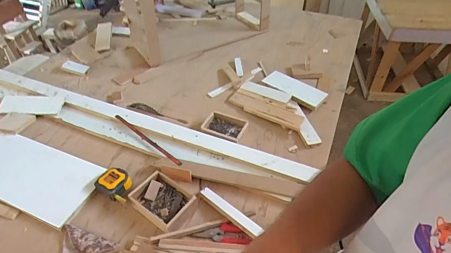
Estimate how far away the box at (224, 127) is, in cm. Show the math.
Edges: (205, 120), (244, 132)
Physical size: about 13.0 cm
Size in the image = sqrt((244 - 205)^2 + (132 - 120)^2) = 41 px
Focal length: about 300 px
Distance = focal length * physical size / size in the image = 300 * 13.0 / 41 = 95.1 cm
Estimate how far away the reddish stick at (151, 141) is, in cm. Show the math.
Edges: (115, 115), (181, 165)
Physical size: about 25.0 cm
Size in the image = sqrt((181 - 115)^2 + (165 - 115)^2) = 83 px
Distance = focal length * physical size / size in the image = 300 * 25.0 / 83 = 90.4 cm
